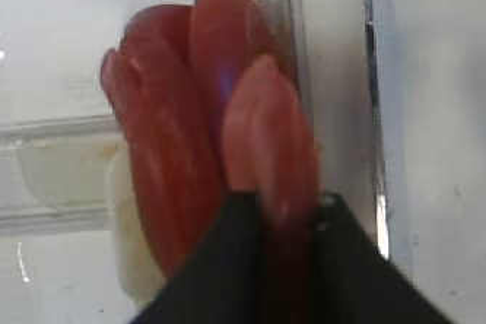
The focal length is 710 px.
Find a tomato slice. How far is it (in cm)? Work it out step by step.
Location: (148, 83)
Endpoints: (130, 160), (207, 138)
Apparent size = sqrt((207 - 130)^2 + (160 - 138)^2) = 80 px
Physical size: about 1.9 cm
Distance = focal length * physical size / apparent size = 710 * 1.9 / 80 = 16.9 cm
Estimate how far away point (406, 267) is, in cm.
22.9
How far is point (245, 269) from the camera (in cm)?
9.1
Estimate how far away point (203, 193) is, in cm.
17.1
